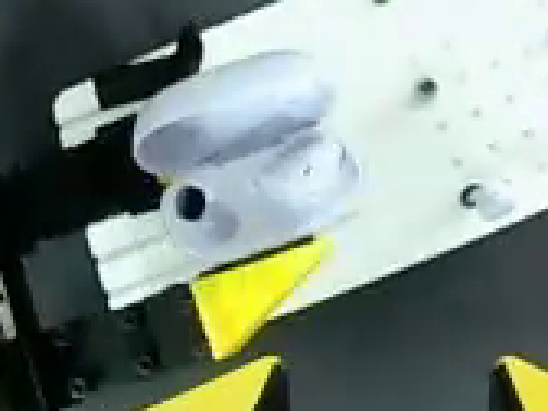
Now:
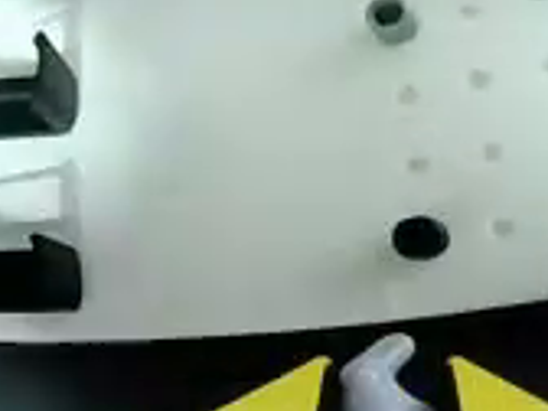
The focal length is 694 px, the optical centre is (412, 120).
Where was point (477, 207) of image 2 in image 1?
[493, 175]
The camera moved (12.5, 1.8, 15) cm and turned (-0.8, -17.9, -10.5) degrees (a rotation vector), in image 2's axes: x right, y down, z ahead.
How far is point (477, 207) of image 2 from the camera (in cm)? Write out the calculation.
In image 1: (493, 175)
Lens distortion: small
Corrected for the turn = (493, 175) rotated by (0.8, 17.9, 10.5) degrees = (715, 206)
Shift in x = 715 - 477 = 238 px
Pixels from centre = 715 - 412 = 303 px
Depth = (focal length * move right - pixels from centre * move ahead) / shift = (694 * 12.5 - 303 * 15) / 238 = (8675 - 4545) / 238 = 4130 / 238 = 17.4 cm
